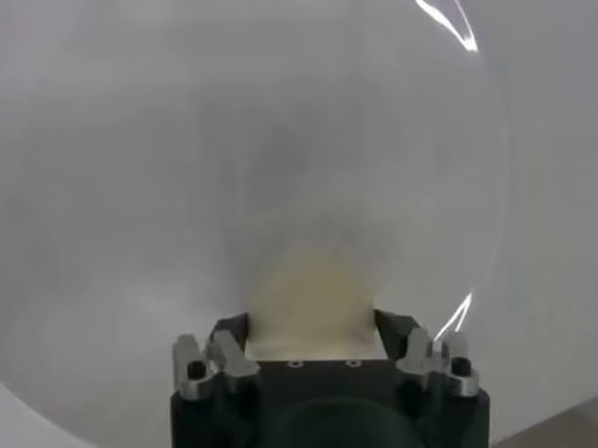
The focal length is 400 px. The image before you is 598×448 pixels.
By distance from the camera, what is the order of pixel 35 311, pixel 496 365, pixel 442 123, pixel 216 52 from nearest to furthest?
pixel 35 311 → pixel 216 52 → pixel 442 123 → pixel 496 365

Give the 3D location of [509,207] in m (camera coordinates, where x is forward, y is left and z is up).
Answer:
(0.287, -0.151, 0.012)

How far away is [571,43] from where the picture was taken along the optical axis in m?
0.296

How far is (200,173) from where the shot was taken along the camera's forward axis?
0.708 feet

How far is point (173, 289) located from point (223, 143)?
0.083 meters

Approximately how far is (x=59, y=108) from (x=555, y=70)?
12.77 inches

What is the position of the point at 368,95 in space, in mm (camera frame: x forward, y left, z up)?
(241, -41, 77)

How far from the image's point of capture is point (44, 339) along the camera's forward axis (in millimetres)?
193

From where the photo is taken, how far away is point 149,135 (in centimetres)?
20.6

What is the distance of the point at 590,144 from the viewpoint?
1.012 ft

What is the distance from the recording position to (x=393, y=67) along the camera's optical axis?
24.3cm

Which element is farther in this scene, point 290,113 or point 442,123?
point 442,123

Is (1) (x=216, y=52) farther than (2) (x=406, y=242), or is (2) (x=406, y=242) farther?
(2) (x=406, y=242)

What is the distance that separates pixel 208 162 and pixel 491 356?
24.0cm

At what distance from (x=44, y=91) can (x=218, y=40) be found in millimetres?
88

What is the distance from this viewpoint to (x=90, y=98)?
19.6cm

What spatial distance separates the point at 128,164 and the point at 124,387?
0.380 ft

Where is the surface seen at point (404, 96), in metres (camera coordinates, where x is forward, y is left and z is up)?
(0.248, -0.065, 0.078)

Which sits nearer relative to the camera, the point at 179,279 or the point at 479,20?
the point at 179,279

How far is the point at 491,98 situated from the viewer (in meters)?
0.272

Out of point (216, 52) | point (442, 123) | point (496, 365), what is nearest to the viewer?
point (216, 52)

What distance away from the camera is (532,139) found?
0.290 metres

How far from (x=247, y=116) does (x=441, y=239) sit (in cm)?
14.7
